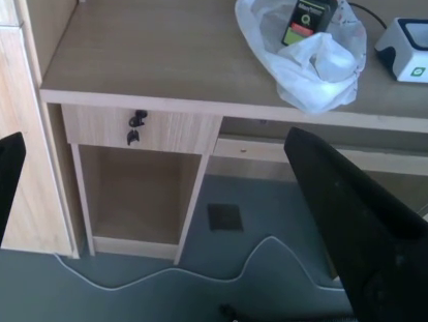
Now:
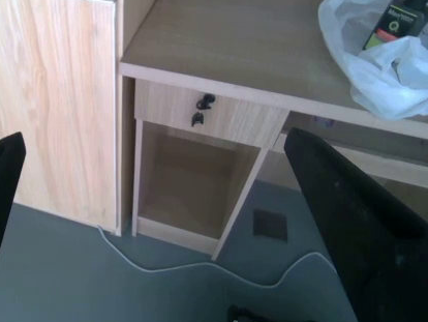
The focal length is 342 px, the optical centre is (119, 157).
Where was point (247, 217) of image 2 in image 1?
[202, 214]
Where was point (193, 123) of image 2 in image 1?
[130, 141]
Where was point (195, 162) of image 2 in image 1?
[143, 168]
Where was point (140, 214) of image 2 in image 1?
[94, 234]
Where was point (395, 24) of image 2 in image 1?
[306, 17]
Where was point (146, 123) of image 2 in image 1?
[82, 146]
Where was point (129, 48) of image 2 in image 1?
[49, 71]
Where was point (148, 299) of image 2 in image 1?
[116, 320]
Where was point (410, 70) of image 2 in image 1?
[327, 66]
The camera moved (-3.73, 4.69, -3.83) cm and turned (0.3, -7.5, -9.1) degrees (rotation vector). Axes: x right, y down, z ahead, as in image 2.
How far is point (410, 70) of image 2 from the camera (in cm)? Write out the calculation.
Same point in image 1: (327, 66)
Lens distortion: small
Without the rotation = (327, 66) rotated by (-0.3, 7.5, 9.1) degrees = (407, 100)
Disparity in y = 100 − 70 = 30 px
Pixels from centre = 100 − 157 = -57 px
Depth = (focal length × move down − pixels from centre × move ahead) ÷ disparity = (342 × 4.69 − (-57) × (-3.83)) ÷ 30 = (1603.98 − 218.31) ÷ 30 = 1385.67 ÷ 30 = 46.2 cm
